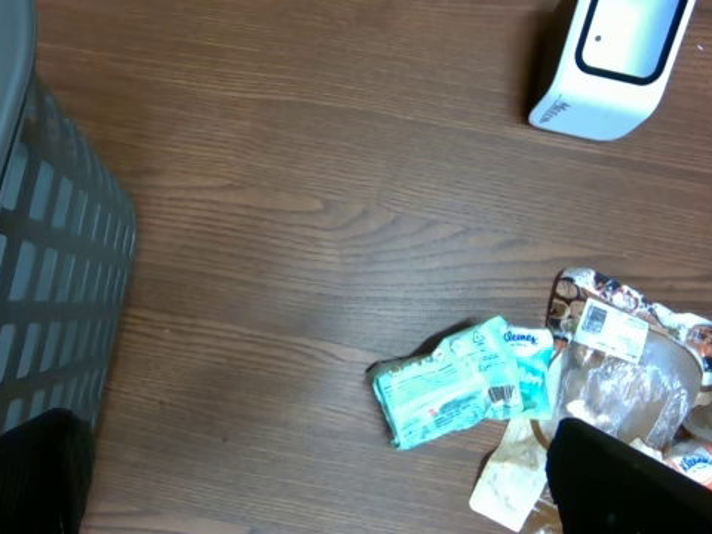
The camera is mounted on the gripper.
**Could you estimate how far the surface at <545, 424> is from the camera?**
16.3 inches.

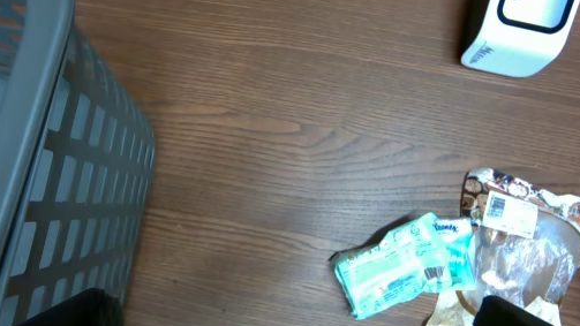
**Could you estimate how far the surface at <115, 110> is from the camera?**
10.3 inches.

